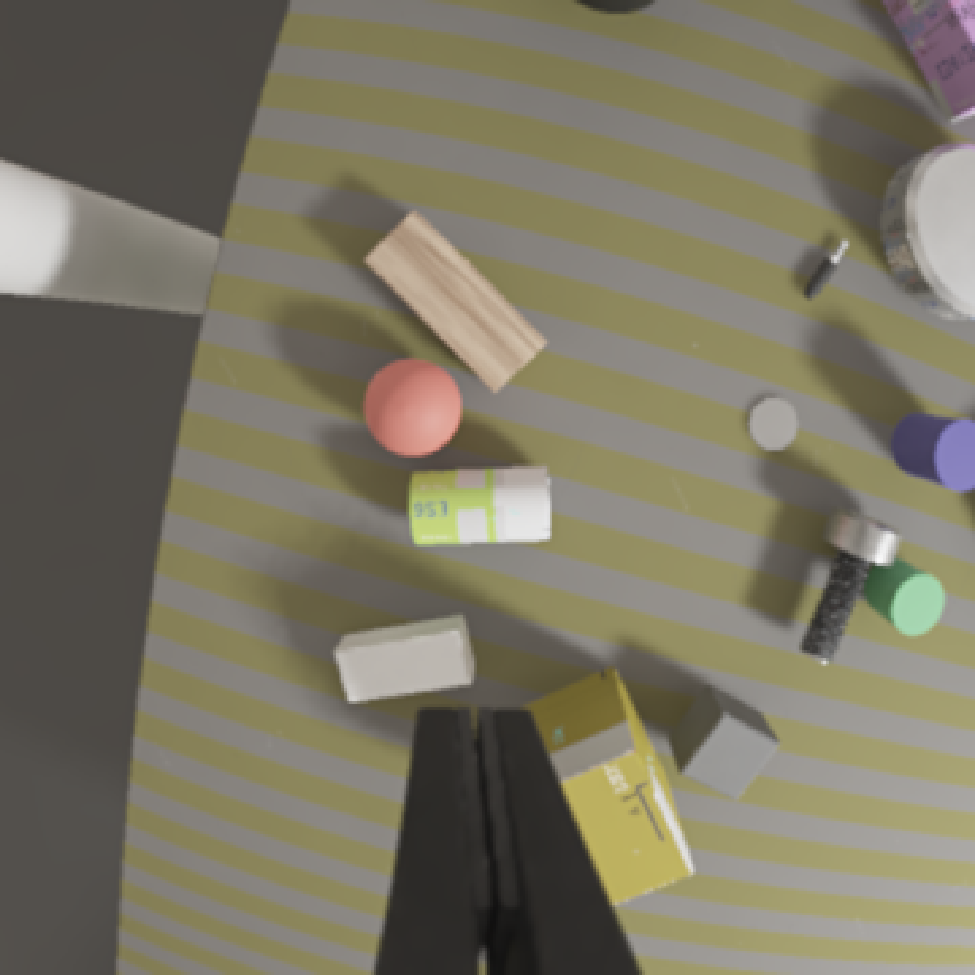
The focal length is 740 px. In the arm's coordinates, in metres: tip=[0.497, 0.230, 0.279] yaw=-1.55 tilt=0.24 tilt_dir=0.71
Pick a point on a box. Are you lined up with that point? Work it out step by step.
Box: pixel (613, 784)
Spot straight below the gripper: (509, 479)
Gap right in the picture ≈ 0.052 m
Gap up in the picture ≈ -0.112 m
Picture right, in the arm's axes = (cos(yaw), sin(yaw)) = (cos(-1.55), sin(-1.55)) = (0.021, -1.000)
Picture up, in the arm's axes = (-sin(yaw), cos(yaw)) = (1.000, 0.021)
Move = gap right × picture right + gap up × picture up = 0.052 × (0.021, -1.000) + (-0.112) × (1.000, 0.021) = (-0.111, -0.054) m
Goal = tip + move = (0.497, 0.230) + (-0.111, -0.054) = (0.386, 0.176) m
Length of the move = √((-0.111)² + (-0.054)²) = 0.123 m
Lined up (within 0.02 m)? 0.123 ≥ 0.02, so no
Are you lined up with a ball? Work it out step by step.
Ball: pixel (413, 407)
Spot straight below the gripper: (509, 479)
Gap right in the picture ≈ -0.041 m
Gap up in the picture ≈ 0.030 m
Picture right, in the arm's axes = (cos(yaw), sin(yaw)) = (cos(-1.55), sin(-1.55)) = (0.021, -1.000)
Picture up, in the arm's axes = (-sin(yaw), cos(yaw)) = (1.000, 0.021)
Move = gap right × picture right + gap up × picture up = -0.041 × (0.021, -1.000) + 0.030 × (1.000, 0.021) = (0.029, 0.042) m
Goal = tip + move = (0.497, 0.230) + (0.029, 0.042) = (0.526, 0.272) m
Length of the move = √(0.029² + 0.042²) = 0.051 m
Lined up (within 0.02 m)? 0.051 ≥ 0.02, so no
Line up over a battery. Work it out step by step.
Battery: pixel (480, 505)
Spot straight below the gripper: (509, 479)
Gap right in the picture ≈ -0.012 m
Gap up in the picture ≈ -0.011 m
Picture right, in the arm's axes = (cos(yaw), sin(yaw)) = (cos(-1.55), sin(-1.55)) = (0.021, -1.000)
Picture up, in the arm's axes = (-sin(yaw), cos(yaw)) = (1.000, 0.021)
Move = gap right × picture right + gap up × picture up = -0.012 × (0.021, -1.000) + (-0.011) × (1.000, 0.021) = (-0.011, 0.012) m
Goal = tip + move = (0.497, 0.230) + (-0.011, 0.012) = (0.486, 0.242) m
Length of the move = √((-0.011)² + 0.012²) = 0.016 m
Already lined up (within 0.02 m)? 0.016 < 0.02, so yes
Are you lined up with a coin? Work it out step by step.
Coin: pixel (773, 423)
Spot straight below the gripper: (509, 479)
Gap right in the picture ≈ 0.126 m
Gap up in the picture ≈ 0.030 m
Picture right, in the arm's axes = (cos(yaw), sin(yaw)) = (cos(-1.55), sin(-1.55)) = (0.021, -1.000)
Picture up, in the arm's axes = (-sin(yaw), cos(yaw)) = (1.000, 0.021)
Move = gap right × picture right + gap up × picture up = 0.126 × (0.021, -1.000) + 0.030 × (1.000, 0.021) = (0.033, -0.125) m
Goal = tip + move = (0.497, 0.230) + (0.033, -0.125) = (0.530, 0.105) m
Length of the move = √(0.033² + (-0.125)²) = 0.129 m
Lined up (within 0.02 m)? 0.129 ≥ 0.02, so no
